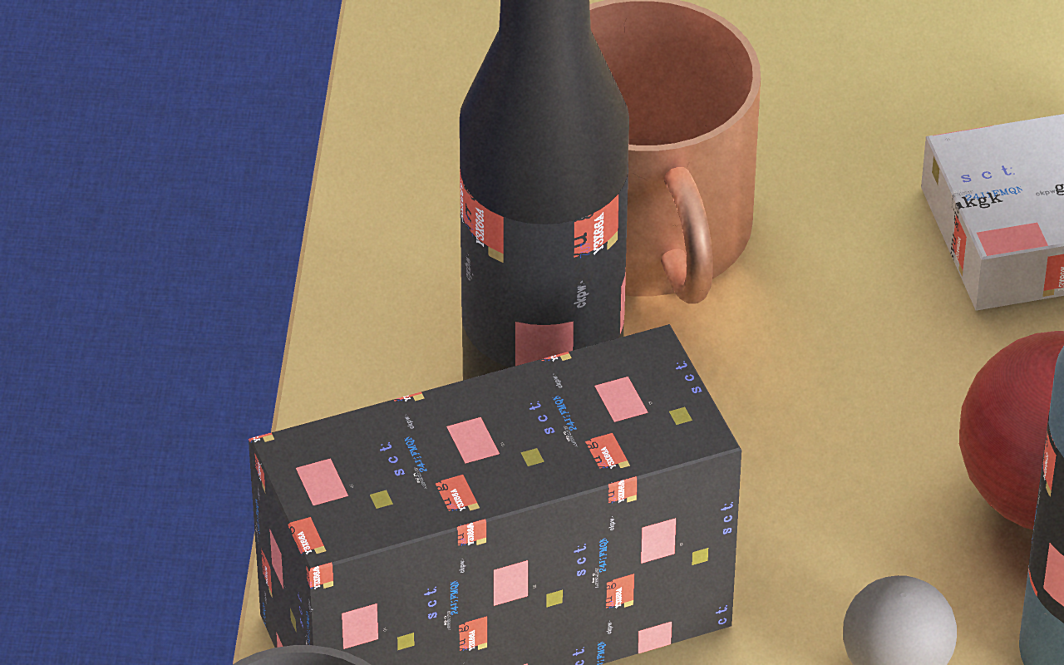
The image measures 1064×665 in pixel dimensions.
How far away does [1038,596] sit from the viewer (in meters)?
1.423

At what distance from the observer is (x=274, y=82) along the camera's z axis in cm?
259.3

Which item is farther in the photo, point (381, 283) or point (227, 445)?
point (227, 445)

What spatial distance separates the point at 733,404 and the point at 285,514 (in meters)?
0.231

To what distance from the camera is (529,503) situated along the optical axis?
4.534 feet

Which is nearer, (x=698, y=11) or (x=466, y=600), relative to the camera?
(x=466, y=600)

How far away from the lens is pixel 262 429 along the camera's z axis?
238.3cm

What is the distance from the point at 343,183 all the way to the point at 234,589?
0.704 meters

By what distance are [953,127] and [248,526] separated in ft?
2.551

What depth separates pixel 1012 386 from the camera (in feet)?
4.799

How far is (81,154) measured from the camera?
8.354ft

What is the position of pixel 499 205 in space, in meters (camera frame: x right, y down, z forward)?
(-0.012, -0.045, 1.446)

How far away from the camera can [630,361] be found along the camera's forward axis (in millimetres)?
1429

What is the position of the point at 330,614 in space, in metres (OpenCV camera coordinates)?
(-0.068, 0.095, 1.380)

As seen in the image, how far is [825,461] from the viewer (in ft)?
4.997

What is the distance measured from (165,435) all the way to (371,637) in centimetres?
99.6

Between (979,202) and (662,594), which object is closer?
(662,594)

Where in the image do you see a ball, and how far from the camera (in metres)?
(899, 624), 1.419 metres
